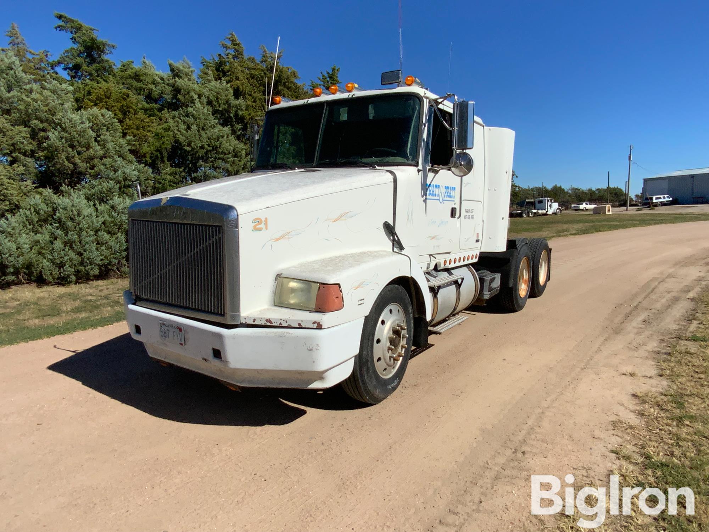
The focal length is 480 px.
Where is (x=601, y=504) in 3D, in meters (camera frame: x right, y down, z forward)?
(1.52, 1.47, 2.96)

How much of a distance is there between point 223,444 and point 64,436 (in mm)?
1282

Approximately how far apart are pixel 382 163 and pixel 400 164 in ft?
0.59

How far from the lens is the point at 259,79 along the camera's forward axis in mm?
22250

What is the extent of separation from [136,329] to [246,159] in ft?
52.7

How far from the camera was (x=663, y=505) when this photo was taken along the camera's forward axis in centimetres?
293

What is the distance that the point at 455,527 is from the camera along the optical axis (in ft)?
9.13

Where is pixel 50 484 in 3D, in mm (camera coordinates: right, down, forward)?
(-2002, 1437, 3152)

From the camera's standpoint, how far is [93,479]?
10.5ft

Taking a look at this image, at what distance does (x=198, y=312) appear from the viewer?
3.73m

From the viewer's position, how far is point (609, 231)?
77.5 feet

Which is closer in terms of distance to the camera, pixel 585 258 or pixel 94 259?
pixel 94 259

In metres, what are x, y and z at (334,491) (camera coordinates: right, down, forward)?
(-0.13, 1.46, 3.11)

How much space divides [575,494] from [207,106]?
2005 cm

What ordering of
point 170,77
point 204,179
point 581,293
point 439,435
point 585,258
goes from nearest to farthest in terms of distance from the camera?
1. point 439,435
2. point 581,293
3. point 585,258
4. point 204,179
5. point 170,77

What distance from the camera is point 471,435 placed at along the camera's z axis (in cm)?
384

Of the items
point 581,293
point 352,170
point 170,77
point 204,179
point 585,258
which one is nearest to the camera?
point 352,170

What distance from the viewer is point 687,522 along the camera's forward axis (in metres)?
2.77

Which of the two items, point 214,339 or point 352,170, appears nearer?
point 214,339

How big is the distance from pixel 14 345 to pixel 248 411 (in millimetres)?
3724

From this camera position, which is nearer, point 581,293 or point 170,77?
point 581,293

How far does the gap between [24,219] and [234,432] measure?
32.2 feet

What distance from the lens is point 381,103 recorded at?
517 cm
